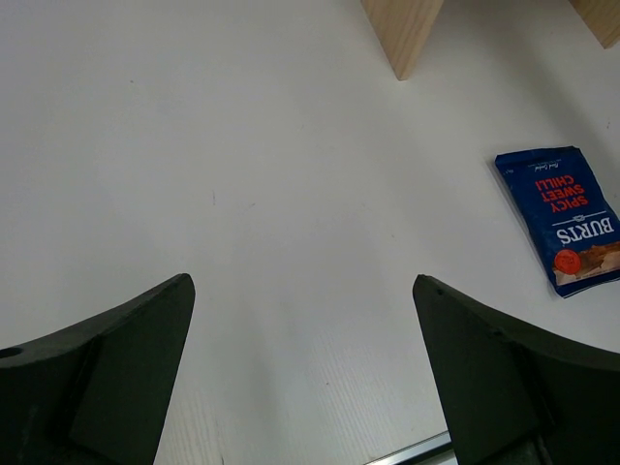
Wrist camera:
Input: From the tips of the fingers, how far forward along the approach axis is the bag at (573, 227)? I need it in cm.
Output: ~22.6 cm
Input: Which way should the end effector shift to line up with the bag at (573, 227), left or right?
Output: Right
